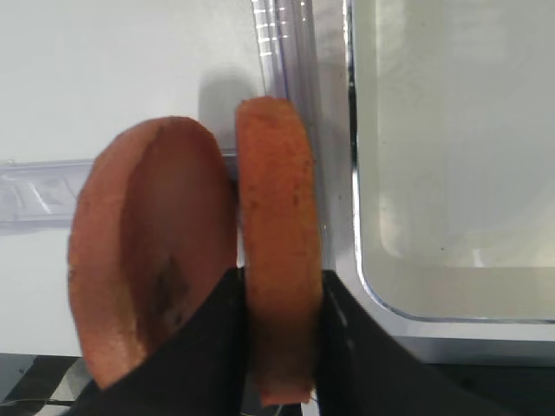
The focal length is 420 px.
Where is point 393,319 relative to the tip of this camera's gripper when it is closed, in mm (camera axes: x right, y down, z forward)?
(57, 38, 95)

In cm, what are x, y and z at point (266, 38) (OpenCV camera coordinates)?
(-0.4, -5.7, 16.2)

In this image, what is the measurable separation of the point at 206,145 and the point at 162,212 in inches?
1.65

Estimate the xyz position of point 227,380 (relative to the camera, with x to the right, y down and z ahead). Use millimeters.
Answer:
(-10, 36, 81)

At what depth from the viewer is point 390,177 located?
179 mm

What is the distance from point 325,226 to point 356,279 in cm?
3.4

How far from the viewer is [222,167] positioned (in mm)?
168

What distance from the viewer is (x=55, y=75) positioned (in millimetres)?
183

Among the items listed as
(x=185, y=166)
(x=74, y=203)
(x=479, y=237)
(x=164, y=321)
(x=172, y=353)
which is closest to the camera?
(x=172, y=353)

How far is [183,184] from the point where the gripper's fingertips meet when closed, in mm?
44

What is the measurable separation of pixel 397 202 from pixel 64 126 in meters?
0.152

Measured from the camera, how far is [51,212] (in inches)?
8.50

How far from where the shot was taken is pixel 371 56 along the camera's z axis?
0.157 meters

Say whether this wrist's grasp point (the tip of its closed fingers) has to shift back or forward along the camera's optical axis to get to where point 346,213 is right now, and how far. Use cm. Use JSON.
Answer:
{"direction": "forward", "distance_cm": 7.0}

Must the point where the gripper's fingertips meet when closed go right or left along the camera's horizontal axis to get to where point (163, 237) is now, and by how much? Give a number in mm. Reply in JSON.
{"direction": "left", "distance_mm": 33}

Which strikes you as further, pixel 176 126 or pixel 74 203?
pixel 74 203

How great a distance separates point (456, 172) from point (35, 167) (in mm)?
191

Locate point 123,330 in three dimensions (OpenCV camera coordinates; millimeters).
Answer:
(-37, 34, 103)

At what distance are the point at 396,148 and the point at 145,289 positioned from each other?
0.369 feet

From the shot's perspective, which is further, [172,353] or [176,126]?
[176,126]

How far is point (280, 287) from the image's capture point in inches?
3.55

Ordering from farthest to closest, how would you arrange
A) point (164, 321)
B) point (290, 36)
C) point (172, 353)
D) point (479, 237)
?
point (479, 237), point (290, 36), point (164, 321), point (172, 353)

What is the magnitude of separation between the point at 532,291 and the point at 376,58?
0.117 metres

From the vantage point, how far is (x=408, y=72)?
159 millimetres

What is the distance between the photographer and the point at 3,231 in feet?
0.744

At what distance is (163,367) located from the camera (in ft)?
0.234

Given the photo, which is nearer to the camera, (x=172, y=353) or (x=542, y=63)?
(x=172, y=353)
